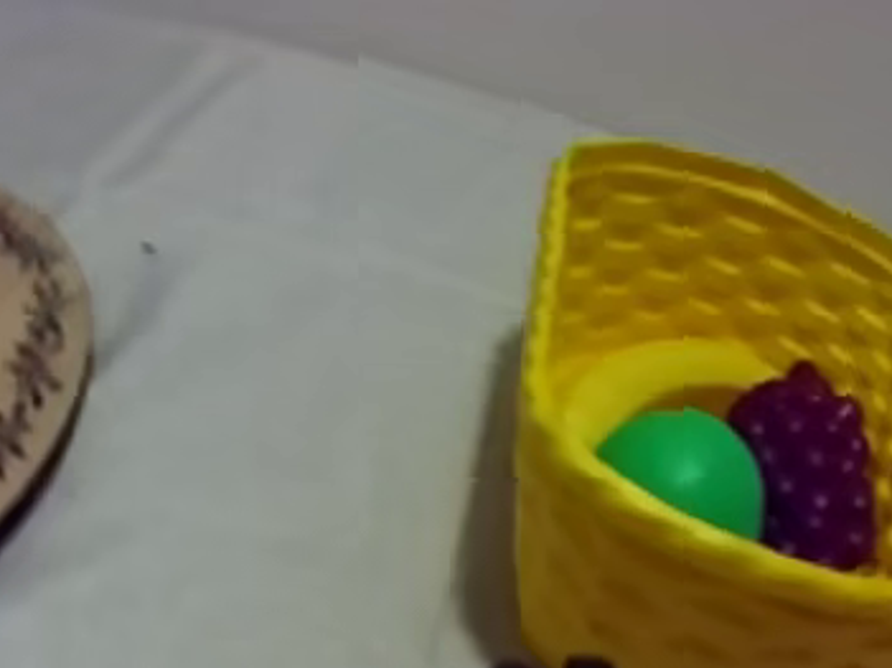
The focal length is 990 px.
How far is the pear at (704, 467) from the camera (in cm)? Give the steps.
True size ≈ 5.6 cm
Opposite edges: (623, 422), (763, 499)
Size in pixels = sqrt((763 - 623)^2 + (499 - 422)^2) = 160 px
Distance from the camera = focal length * true size / size in pixels = 990 * 5.6 / 160 = 34.6 cm
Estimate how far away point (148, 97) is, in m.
0.49
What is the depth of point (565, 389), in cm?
37.8
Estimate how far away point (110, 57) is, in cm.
51.4
